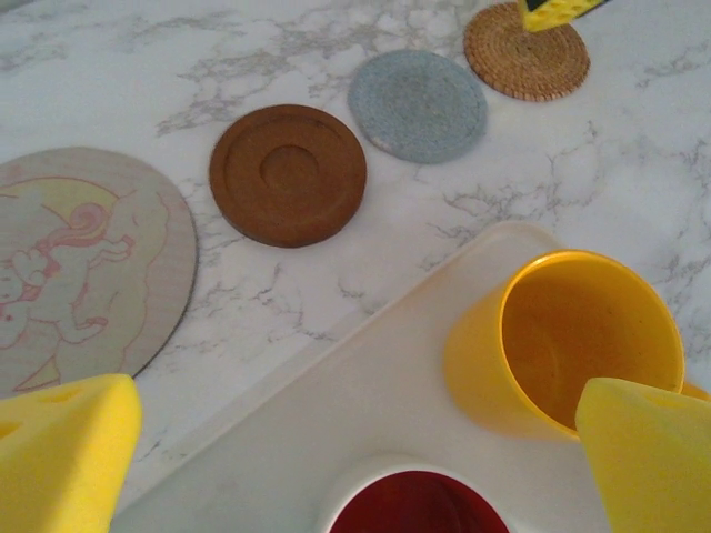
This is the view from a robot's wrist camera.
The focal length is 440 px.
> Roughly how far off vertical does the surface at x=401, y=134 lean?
89 deg
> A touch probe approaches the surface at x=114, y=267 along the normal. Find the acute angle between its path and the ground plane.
90 deg
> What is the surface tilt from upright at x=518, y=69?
89 deg
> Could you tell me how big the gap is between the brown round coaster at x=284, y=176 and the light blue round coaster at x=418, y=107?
0.5 in
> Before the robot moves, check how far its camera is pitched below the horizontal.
69 deg
